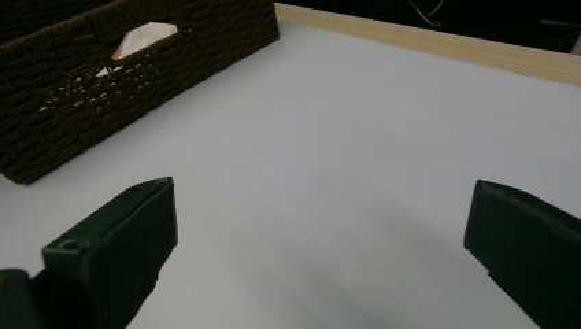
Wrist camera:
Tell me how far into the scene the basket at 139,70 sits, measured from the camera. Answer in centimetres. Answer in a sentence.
Judging by eye, the basket at 139,70 is 34.0 centimeters from the camera.
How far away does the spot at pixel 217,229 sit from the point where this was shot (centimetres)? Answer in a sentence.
The camera is separated from the spot at pixel 217,229 by 23.4 centimeters.
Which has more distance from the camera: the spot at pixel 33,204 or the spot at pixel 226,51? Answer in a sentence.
Looking at the spot at pixel 226,51 and the spot at pixel 33,204, the one further back is the spot at pixel 226,51.
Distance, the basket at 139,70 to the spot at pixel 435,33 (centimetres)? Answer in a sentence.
The direct distance between the basket at 139,70 and the spot at pixel 435,33 works out to 39.7 centimeters.
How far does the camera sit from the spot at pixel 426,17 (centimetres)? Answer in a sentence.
The depth at the spot at pixel 426,17 is 138.4 centimeters.
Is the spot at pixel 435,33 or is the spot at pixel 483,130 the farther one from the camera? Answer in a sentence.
Depth comparison of the spot at pixel 435,33 and the spot at pixel 483,130: the farther is the spot at pixel 435,33.
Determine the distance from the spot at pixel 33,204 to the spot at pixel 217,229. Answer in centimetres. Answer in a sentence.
Between the spot at pixel 33,204 and the spot at pixel 217,229, the distance is 21.2 centimeters.
